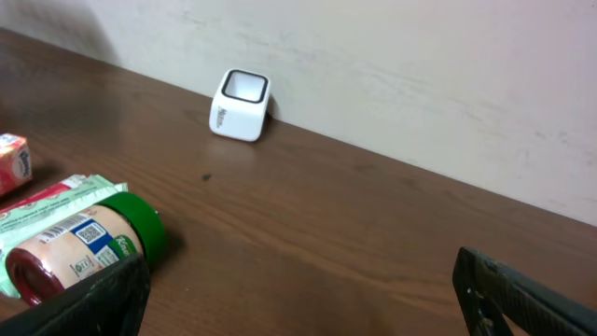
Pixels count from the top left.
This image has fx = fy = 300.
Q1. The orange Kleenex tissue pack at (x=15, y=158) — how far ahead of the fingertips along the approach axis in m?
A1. 0.194 m in the pointing direction.

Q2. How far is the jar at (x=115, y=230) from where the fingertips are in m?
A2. Something like 0.183 m.

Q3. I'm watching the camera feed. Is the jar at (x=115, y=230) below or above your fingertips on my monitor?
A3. In the photo, the jar at (x=115, y=230) is above the fingertips.

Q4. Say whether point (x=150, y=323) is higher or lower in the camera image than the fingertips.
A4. In the camera image, point (x=150, y=323) appears lower than the fingertips.

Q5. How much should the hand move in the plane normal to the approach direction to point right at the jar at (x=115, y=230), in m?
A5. The gripper should go 0.133 m left and 0.063 m down.

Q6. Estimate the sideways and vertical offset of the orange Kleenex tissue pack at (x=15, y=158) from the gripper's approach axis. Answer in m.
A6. Move 0.273 m left and 0.042 m down.

